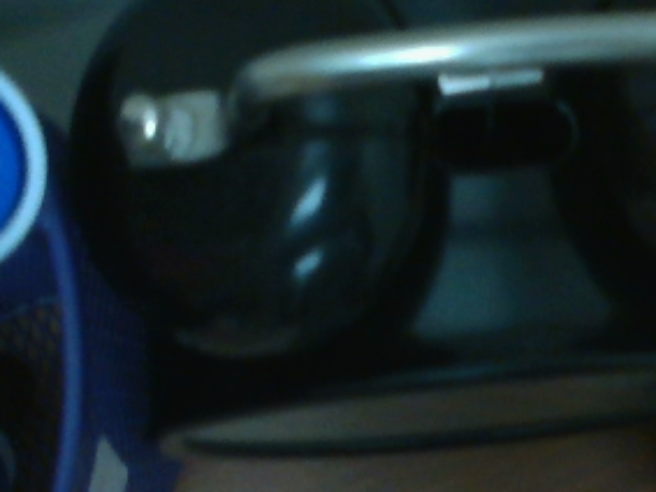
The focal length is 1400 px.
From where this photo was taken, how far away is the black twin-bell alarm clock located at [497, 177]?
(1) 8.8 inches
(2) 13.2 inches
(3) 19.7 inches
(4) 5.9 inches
4
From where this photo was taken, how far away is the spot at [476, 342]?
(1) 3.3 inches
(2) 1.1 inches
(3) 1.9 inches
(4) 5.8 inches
4
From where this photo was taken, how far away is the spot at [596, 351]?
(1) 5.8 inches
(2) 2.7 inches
1
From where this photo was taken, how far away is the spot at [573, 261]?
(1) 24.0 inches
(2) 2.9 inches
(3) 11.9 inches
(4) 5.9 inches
4
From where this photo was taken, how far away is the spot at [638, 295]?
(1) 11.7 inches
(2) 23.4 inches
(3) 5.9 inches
3
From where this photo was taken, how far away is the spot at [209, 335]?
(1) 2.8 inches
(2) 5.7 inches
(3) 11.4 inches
2
